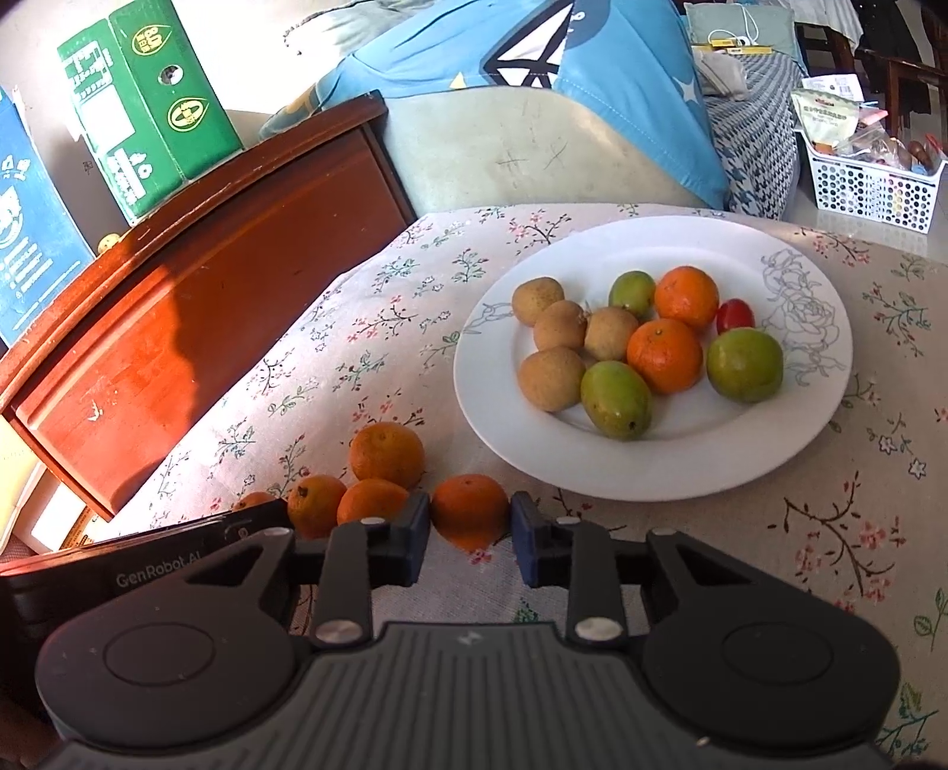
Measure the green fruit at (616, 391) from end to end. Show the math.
Physical span ≈ 3.0 cm
Endpoints: (616, 361), (616, 438)
Span in pixels = 438 - 361 = 77 px
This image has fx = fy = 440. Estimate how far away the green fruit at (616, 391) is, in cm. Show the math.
Distance = focal length * physical span / span in pixels = 440 * 3.0 / 77 = 17.1 cm
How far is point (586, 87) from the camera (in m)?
0.249
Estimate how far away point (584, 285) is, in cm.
24.8
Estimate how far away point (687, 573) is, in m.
0.068
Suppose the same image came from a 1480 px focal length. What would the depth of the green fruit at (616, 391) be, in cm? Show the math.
Distance = focal length * physical span / span in pixels = 1480 * 3.0 / 77 = 57.7 cm
